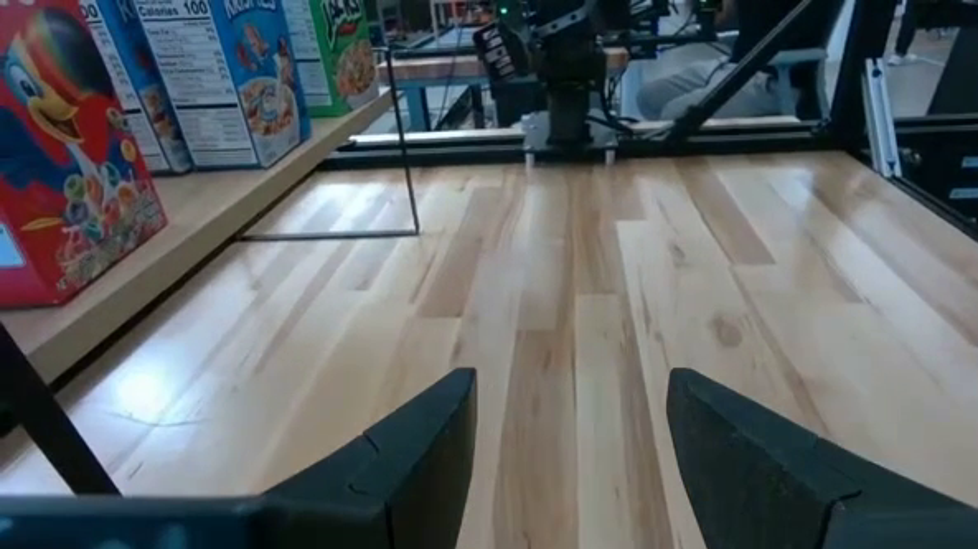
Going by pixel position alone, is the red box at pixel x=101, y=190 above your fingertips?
yes
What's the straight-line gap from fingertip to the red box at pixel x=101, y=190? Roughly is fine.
8 inches
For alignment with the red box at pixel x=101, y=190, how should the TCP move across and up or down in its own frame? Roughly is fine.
7 inches to the left, then 1 inch up
